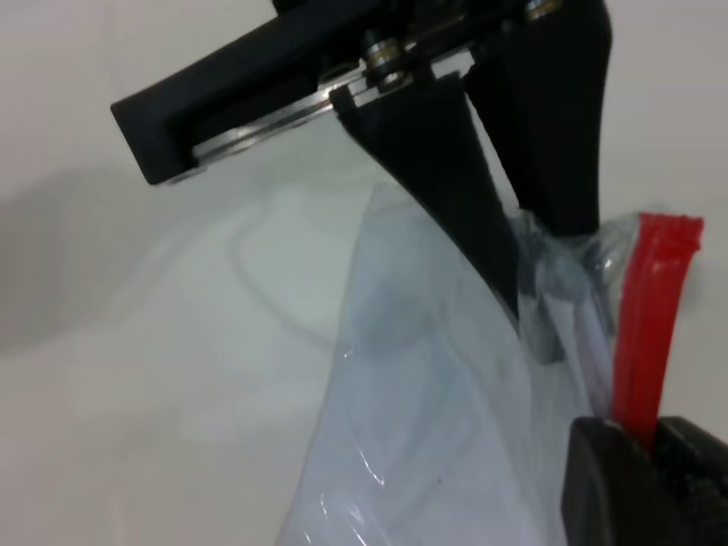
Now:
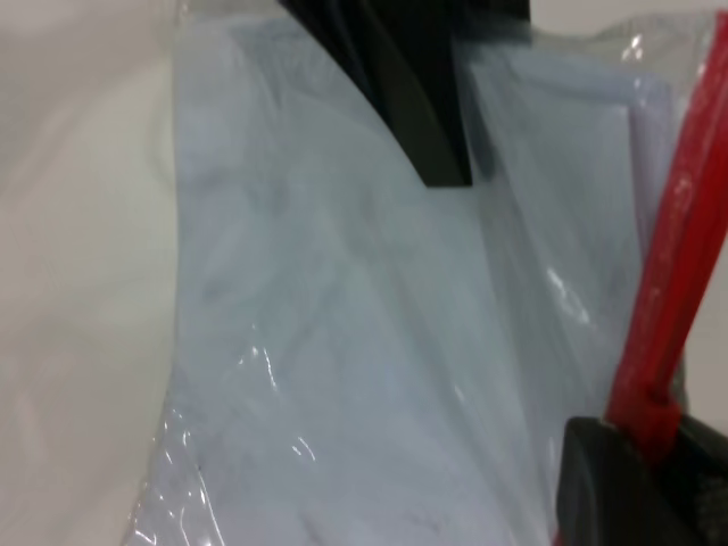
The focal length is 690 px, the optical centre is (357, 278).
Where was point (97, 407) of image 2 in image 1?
[181, 509]
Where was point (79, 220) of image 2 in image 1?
[172, 328]
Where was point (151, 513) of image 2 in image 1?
out of view
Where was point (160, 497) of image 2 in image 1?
out of view
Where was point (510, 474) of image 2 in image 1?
out of view
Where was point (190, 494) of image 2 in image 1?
out of view
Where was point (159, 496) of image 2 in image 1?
out of view
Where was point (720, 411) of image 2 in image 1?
out of view
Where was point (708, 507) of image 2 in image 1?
on the gripper
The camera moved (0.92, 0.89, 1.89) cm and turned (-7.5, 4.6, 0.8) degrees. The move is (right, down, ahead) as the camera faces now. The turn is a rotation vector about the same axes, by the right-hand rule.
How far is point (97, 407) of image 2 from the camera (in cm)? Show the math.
Same point in image 1: (181, 509)
Lens distortion: small
With the camera's turn undone = (181, 509) rotated by (7.5, -4.6, -0.8) degrees = (130, 419)
Parallax in x = 130 - 97 = 33 px
Pixels from centre = 130 - 357 = -227 px
Depth = (focal length · move right - pixels from centre · move ahead) / parallax = (690 · 0.92 - (-227) · 1.89) / 33 = (634.8 - (-429.03)) / 33 = 1063.83 / 33 = 32.2 cm
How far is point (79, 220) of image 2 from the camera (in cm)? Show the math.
Same point in image 1: (172, 328)
Lens distortion: small
With the camera's turn undone = (172, 328) rotated by (7.5, -4.6, -0.8) degrees = (111, 241)
Parallax in x = 111 - 79 = 32 px
Pixels from centre = 111 - 357 = -246 px
Depth = (focal length · move right - pixels from centre · move ahead) / parallax = (690 · 0.92 - (-246) · 1.89) / 32 = (634.8 - (-464.94)) / 32 = 1099.74 / 32 = 34.4 cm
